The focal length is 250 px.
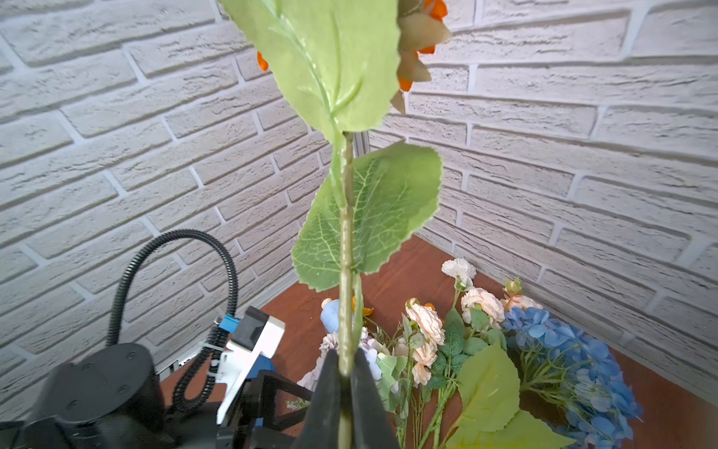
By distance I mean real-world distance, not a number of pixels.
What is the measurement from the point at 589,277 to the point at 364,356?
534 millimetres

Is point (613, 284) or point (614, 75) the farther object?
point (613, 284)

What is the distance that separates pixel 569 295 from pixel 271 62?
2.008ft

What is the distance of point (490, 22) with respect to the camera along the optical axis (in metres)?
0.368

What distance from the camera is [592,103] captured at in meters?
0.325

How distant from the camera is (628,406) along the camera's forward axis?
289 millimetres

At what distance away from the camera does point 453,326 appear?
45.1 centimetres

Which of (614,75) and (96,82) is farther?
(96,82)

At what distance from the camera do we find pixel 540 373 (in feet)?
1.182

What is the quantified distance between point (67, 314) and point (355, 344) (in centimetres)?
63.9

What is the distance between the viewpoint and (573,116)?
346 mm

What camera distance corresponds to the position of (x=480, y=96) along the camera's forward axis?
0.429 m

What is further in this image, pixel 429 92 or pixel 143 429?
pixel 429 92

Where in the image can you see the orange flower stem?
(346, 233)

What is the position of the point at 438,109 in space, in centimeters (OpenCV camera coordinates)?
(18.8, -20.4, 50.4)

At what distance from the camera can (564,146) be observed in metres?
0.371

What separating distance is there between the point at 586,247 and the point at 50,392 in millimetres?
649

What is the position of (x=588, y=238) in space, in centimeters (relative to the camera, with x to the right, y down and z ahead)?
(39.1, 2.9, 40.2)
